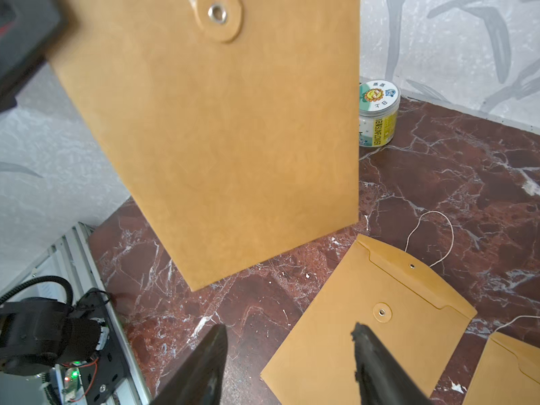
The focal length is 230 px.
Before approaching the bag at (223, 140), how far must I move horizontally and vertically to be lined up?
left 0.043 metres, then up 0.056 metres
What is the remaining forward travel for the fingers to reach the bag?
0.086 metres
